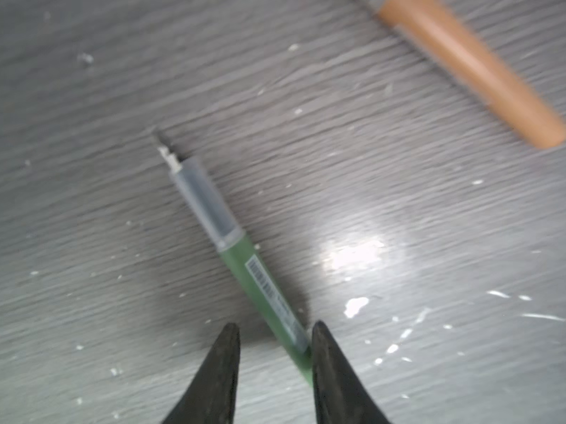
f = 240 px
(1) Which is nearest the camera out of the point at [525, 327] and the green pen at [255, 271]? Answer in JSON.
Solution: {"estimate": "green pen at [255, 271]"}
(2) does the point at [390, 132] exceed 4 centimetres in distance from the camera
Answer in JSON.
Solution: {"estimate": true}
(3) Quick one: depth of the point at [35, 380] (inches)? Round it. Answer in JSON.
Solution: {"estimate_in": 4}
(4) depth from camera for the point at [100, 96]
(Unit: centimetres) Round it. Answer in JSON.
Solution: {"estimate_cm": 8}
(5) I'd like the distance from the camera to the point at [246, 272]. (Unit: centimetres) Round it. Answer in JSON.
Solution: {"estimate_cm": 9}
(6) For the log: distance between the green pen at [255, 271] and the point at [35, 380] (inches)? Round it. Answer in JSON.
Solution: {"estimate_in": 4}
